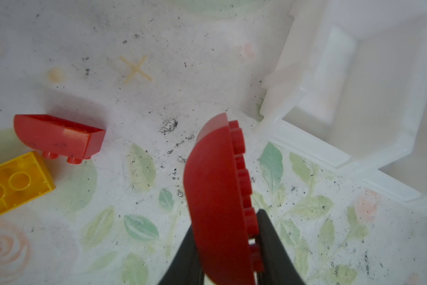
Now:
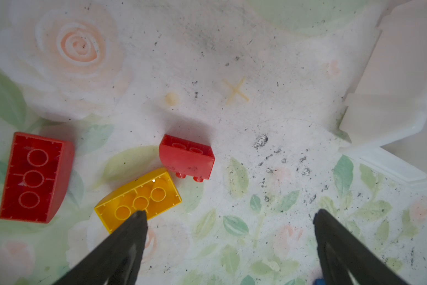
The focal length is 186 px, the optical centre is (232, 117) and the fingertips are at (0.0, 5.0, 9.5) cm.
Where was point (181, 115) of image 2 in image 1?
[68, 93]
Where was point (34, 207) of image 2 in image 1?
out of view
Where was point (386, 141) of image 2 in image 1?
[286, 111]
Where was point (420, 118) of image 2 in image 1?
[305, 77]
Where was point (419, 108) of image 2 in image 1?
[304, 68]
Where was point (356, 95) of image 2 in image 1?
[271, 75]
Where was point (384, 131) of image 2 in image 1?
[282, 100]
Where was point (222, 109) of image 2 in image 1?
[119, 89]
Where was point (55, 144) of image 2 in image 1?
out of view
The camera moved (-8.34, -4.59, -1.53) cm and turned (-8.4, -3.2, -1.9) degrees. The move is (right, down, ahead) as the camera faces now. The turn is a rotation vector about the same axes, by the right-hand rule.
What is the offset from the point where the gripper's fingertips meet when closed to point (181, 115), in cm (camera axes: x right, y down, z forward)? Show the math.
In image 1: (68, 93)
Lens distortion: small
Corrected for the turn = (68, 93) rotated by (8.4, 3.2, 1.9) degrees = (82, 61)
Disparity in x = 82 - 181 = -99 px
Pixels from centre = 82 - 232 = -150 px
Depth = (focal length * move right - pixels from centre * move ahead) / disparity = (186 * (-8.34) - (-150) * (-1.53)) / (-99) = (-1551.24 - 229.5) / (-99) = -1780.74 / (-99) = 18.0 cm
Right of the camera = (x - centre x) * depth / focal length = (181 - 232) * 18.0 / 186 = -4.9 cm
Down from the camera = (y - centre y) * depth / focal length = (115 - 117) * 18.0 / 186 = -0.2 cm
From the fingertips = (right, down, depth) - fingertips = (-4.9, -0.2, 18.0) - (0.0, 5.0, 9.5) = (-4.9, -5.2, 8.5) cm
Would closing now pinch that exact spot? no
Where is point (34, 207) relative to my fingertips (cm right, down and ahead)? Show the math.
In image 1: out of view, so can't triangulate
Depth ~ 14.4 cm
Right of the camera ~ -15.3 cm
Down from the camera ~ 6.6 cm
From the fingertips = (right, down, depth) - fingertips = (-15.3, 6.6, 14.4) - (0.0, 5.0, 9.5) = (-15.3, 1.6, 4.9) cm
Would closing now pinch that exact spot? no
